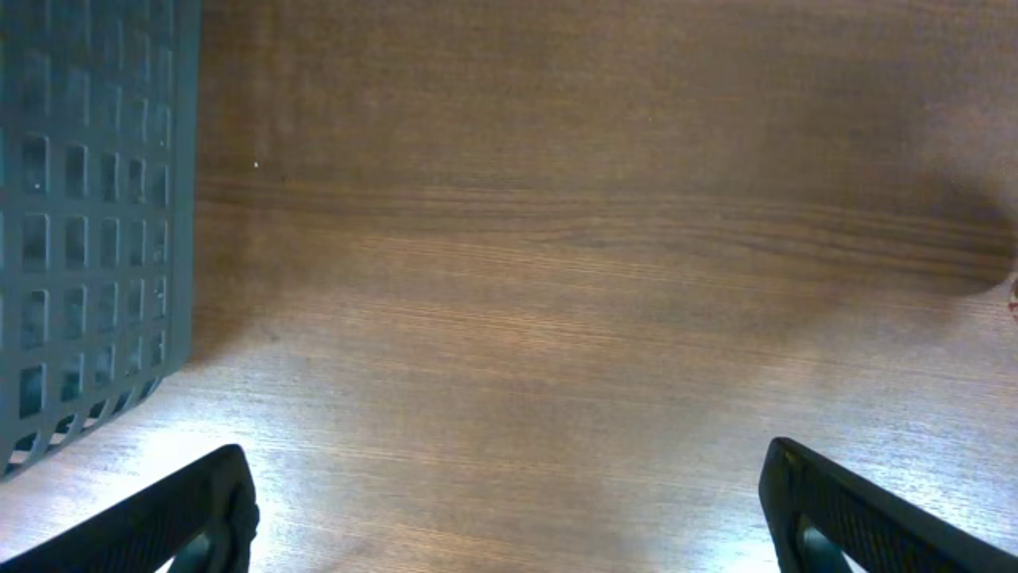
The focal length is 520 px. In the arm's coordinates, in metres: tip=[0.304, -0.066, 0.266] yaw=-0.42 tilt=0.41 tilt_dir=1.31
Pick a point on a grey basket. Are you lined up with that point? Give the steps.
Grey basket: pixel (97, 54)
Going straight down, the gripper lands at: (536, 316)
Gap right in the image ≈ -0.230 m
Gap up in the image ≈ 0.146 m
Image right, in the arm's axes = (cos(yaw), sin(yaw)) = (cos(-0.42), sin(-0.42)) = (0.913, -0.408)
Image up, in the arm's axes = (-sin(yaw), cos(yaw)) = (0.408, 0.913)
Move = gap right × image right + gap up × image up = -0.230 × (0.913, -0.408) + 0.146 × (0.408, 0.913) = (-0.150, 0.227) m
New position = tip + move = (0.304, -0.066) + (-0.150, 0.227) = (0.154, 0.161) m
Length of the move = √((-0.150)² + 0.227²) = 0.272 m
Lined up (within 0.02 m)? 0.272 ≥ 0.02, so no
